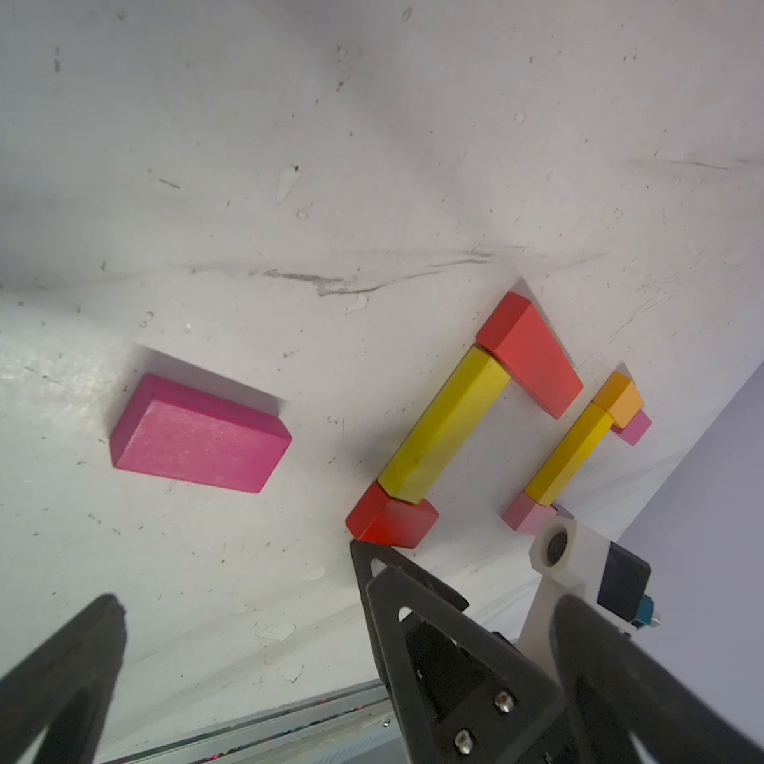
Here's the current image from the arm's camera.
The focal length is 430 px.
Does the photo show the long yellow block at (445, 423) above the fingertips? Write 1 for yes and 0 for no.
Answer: 1.
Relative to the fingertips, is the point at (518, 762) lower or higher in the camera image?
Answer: Lower.
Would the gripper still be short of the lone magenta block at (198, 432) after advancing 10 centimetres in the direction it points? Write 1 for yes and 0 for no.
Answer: 0
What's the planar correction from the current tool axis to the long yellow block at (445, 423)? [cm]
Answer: Right by 5.5 centimetres; down by 3.8 centimetres.
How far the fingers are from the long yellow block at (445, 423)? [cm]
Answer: 14.9 centimetres.
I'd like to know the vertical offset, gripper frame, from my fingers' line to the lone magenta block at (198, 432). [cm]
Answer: Up by 0.4 centimetres.
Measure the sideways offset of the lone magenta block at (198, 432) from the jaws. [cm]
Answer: Left by 5.1 centimetres.
